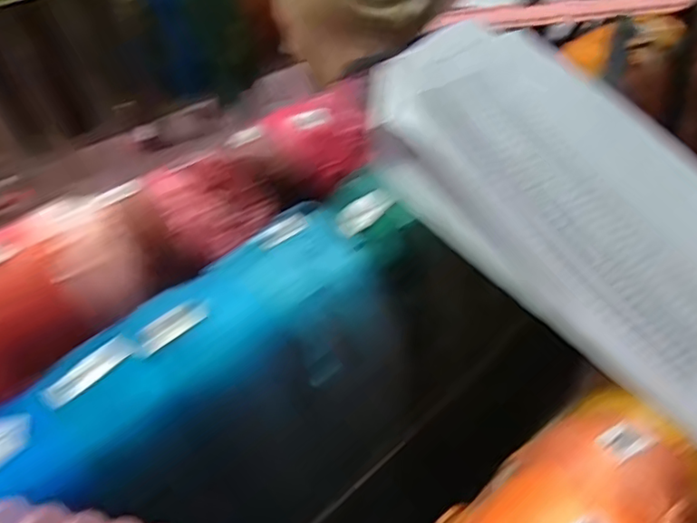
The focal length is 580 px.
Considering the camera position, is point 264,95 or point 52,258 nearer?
point 52,258

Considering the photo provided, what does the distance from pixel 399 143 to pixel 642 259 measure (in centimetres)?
19.4

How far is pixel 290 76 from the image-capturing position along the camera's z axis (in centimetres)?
181.7

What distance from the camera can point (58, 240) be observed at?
0.443 meters

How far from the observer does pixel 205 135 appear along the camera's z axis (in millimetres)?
1969

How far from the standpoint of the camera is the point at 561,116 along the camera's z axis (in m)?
0.430

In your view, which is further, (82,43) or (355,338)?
(82,43)

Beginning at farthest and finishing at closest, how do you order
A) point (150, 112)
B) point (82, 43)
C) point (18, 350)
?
point (150, 112) > point (82, 43) > point (18, 350)

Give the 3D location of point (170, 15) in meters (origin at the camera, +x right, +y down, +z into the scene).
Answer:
(-0.457, -0.640, 1.573)

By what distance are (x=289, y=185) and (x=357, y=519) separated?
0.302 metres

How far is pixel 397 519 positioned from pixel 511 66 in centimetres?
40.0

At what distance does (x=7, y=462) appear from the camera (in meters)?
0.278

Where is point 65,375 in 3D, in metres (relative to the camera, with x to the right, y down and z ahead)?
(-0.138, 0.056, 0.306)

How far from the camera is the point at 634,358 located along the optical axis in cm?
35.0

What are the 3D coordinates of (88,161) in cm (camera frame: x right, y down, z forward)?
(-78.3, -30.5, 187.6)

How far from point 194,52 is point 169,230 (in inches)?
54.71

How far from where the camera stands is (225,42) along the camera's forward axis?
1703 mm

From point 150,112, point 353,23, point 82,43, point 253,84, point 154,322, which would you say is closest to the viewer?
point 154,322

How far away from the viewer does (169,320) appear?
31.6 cm

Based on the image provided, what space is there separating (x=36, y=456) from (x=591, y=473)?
0.920 feet

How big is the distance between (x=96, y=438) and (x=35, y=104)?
128.4 centimetres

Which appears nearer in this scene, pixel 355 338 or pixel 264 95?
pixel 355 338

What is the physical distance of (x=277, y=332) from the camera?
1.065 ft
